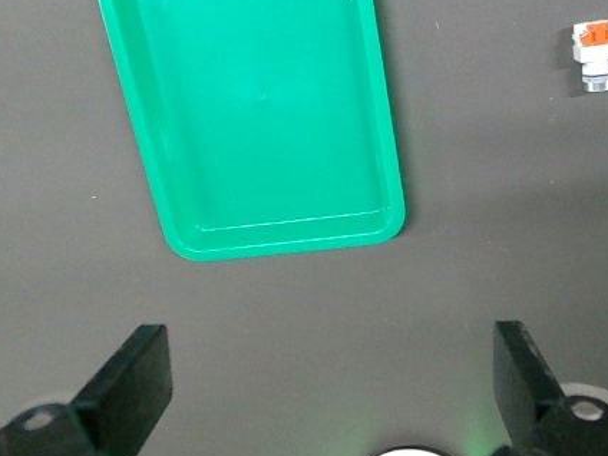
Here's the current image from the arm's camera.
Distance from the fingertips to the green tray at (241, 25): 44.7 cm.
